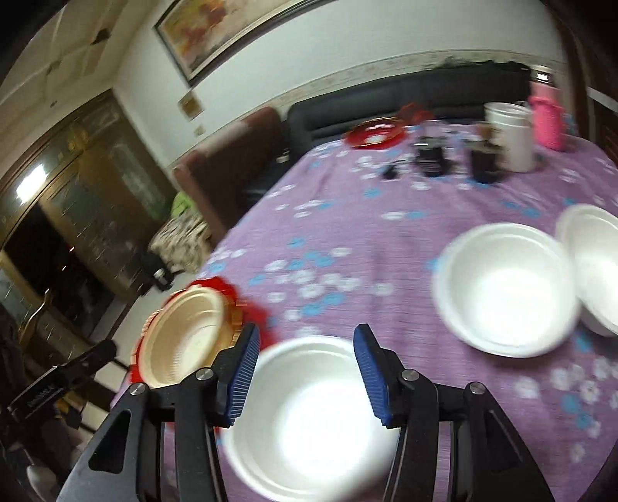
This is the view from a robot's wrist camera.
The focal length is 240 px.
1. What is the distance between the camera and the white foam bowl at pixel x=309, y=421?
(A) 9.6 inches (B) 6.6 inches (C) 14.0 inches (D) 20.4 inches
B
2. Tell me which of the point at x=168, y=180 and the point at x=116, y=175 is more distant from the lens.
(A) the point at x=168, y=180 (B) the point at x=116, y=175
A
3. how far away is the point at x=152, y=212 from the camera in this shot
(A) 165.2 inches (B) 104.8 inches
B
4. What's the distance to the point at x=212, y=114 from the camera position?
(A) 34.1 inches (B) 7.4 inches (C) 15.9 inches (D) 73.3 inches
D
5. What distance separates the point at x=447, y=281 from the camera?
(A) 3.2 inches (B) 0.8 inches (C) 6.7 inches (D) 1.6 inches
C
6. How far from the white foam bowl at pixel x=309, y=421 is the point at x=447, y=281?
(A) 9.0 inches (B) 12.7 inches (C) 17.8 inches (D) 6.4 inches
D
